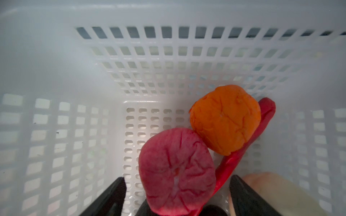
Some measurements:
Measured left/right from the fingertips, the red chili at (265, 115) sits 98 mm to the right.
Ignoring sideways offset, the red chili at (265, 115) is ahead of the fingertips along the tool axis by 53 mm.
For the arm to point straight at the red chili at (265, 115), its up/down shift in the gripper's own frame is 26 mm up.
